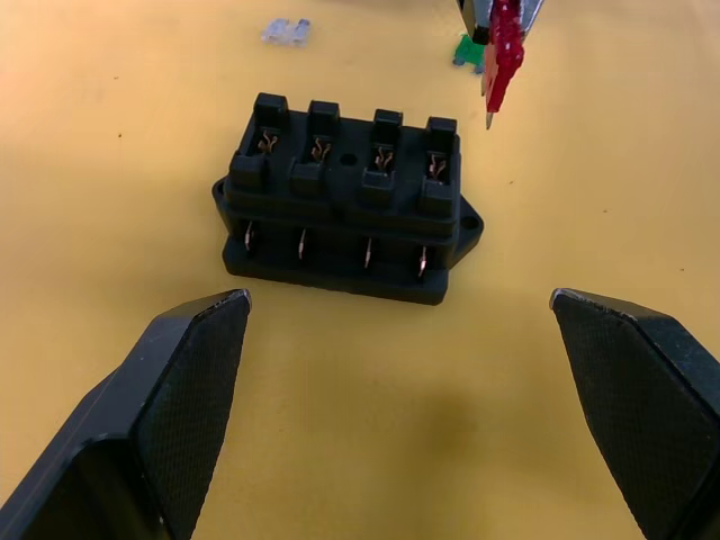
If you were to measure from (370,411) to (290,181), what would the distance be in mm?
64

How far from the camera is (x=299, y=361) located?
124 mm

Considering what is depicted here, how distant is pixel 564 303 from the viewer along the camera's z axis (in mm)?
94

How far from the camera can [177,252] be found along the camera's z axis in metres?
0.143

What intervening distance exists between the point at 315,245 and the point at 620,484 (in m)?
0.091

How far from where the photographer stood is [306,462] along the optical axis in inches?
4.25

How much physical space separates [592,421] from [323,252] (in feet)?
0.266

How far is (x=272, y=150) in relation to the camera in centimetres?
13.1

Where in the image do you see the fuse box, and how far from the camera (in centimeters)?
[347, 215], 12.2 centimeters

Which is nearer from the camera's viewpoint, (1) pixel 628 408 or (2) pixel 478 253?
(1) pixel 628 408

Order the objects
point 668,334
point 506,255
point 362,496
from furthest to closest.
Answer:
point 506,255 > point 362,496 > point 668,334

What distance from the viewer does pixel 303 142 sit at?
0.132 meters

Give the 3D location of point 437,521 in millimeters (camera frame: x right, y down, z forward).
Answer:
(18, 60, 101)

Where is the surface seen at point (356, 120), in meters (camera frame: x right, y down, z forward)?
(-0.001, -0.043, 0.137)

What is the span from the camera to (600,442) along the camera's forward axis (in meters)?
0.079

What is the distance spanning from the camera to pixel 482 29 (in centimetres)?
9.1

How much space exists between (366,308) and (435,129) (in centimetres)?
5.6

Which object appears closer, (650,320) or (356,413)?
(650,320)
